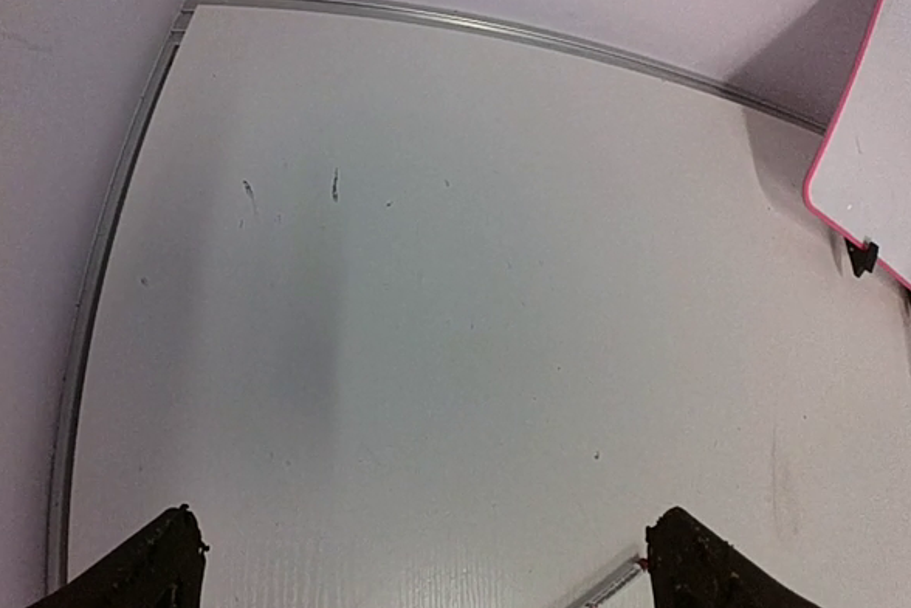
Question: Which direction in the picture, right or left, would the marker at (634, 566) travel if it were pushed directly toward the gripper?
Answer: Left

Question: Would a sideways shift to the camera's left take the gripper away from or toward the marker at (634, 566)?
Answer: Away from

